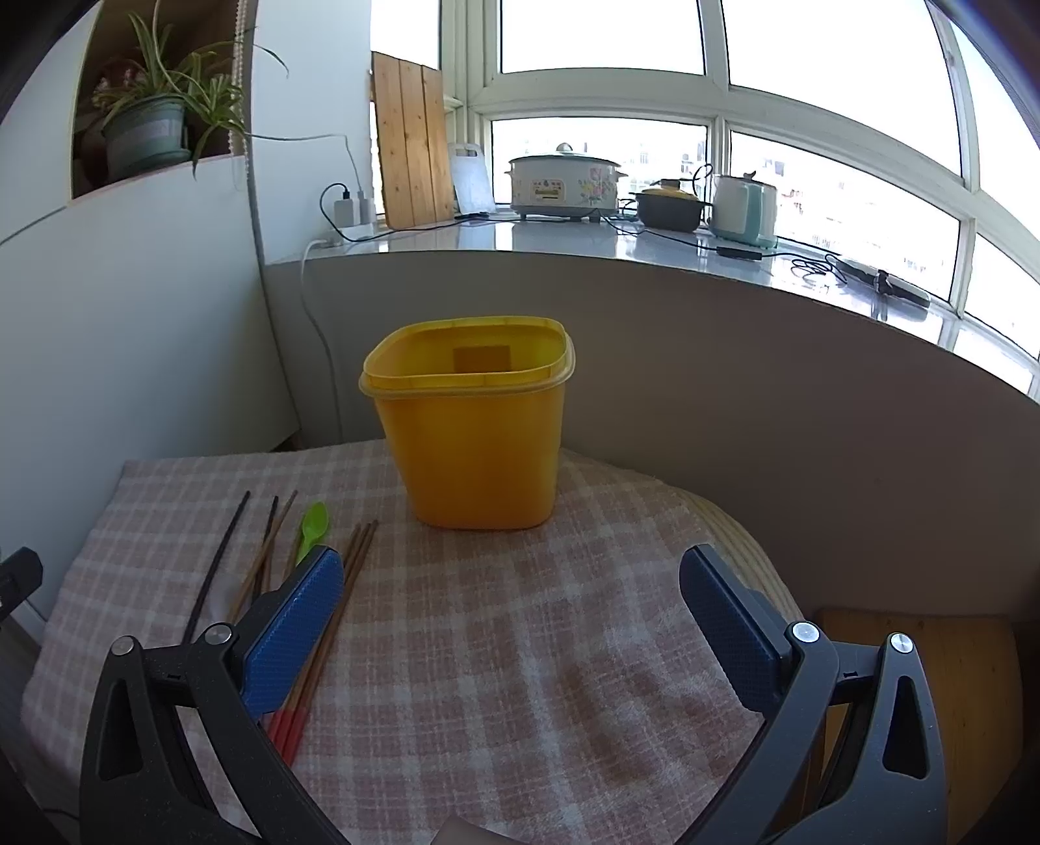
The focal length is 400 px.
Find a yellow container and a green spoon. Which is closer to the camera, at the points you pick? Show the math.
Yellow container: pixel (467, 397), depth: about 23.6 cm
Green spoon: pixel (316, 520), depth: about 31.9 cm
Compare the depths: 23.6 < 31.9
Closer to the camera: yellow container
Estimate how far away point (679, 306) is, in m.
0.345
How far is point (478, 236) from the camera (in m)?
0.523
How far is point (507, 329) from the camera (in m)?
0.324
